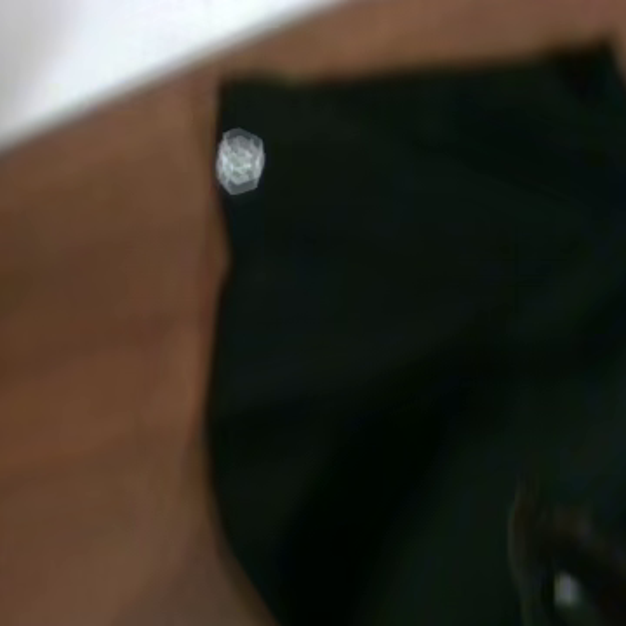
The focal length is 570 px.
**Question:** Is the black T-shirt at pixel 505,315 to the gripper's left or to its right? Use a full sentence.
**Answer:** Relative to my fingers, the black T-shirt at pixel 505,315 is on my right.

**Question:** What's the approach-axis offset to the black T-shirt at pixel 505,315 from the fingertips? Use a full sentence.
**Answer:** Measured along the approach axis, the fingertips are short of the black T-shirt at pixel 505,315 by 4.2 in.

